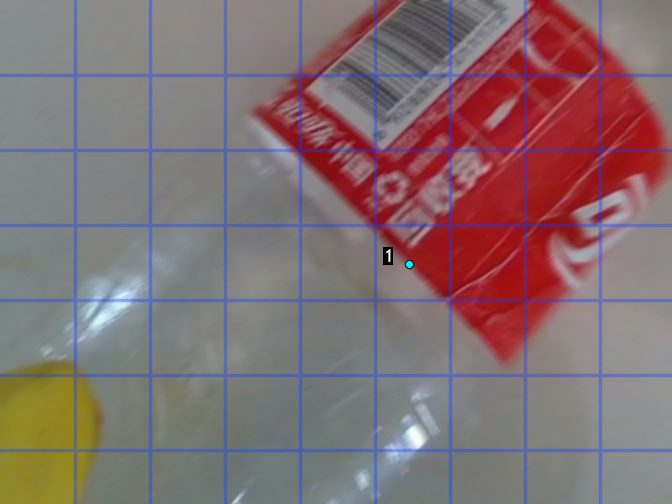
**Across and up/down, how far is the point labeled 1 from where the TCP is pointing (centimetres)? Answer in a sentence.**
Slide 0.1 centimetres to the right and 2.3 centimetres up.

